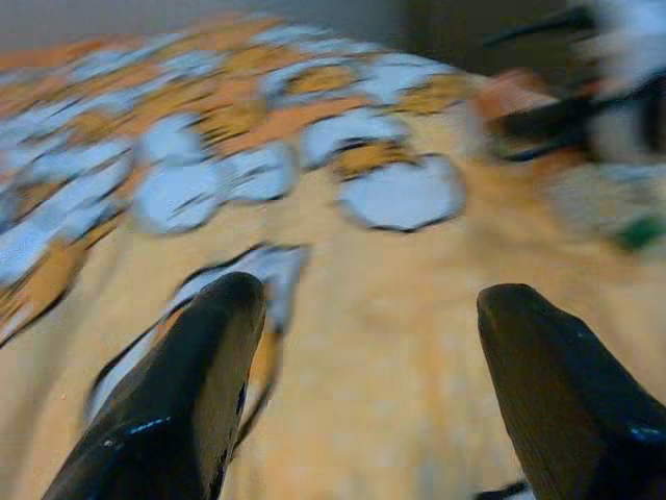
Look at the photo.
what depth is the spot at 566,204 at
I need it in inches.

around 13.1 inches

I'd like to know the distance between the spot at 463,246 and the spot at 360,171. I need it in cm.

around 13.0 centimeters

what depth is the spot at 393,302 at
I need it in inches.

around 11.4 inches

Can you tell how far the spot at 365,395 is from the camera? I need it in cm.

around 24.6 centimeters

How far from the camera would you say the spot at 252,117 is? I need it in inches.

around 20.7 inches

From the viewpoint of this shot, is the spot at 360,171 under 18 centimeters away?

no

